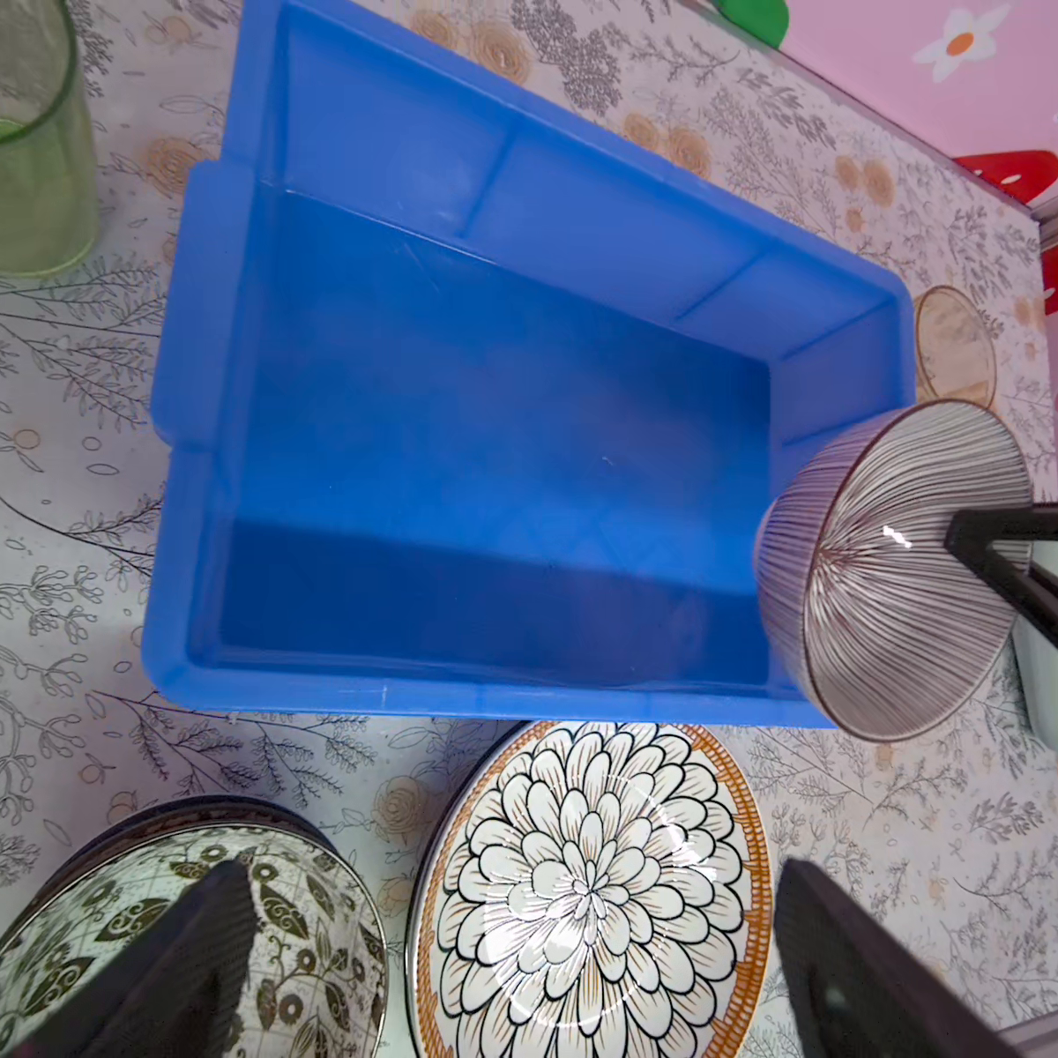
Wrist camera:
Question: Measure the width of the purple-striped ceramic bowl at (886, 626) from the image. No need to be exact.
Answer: 111 millimetres.

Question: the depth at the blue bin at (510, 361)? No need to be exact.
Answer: 340 millimetres.

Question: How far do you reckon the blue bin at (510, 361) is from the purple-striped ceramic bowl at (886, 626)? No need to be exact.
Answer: 226 millimetres.

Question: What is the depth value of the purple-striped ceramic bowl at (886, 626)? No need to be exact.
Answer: 246 millimetres.

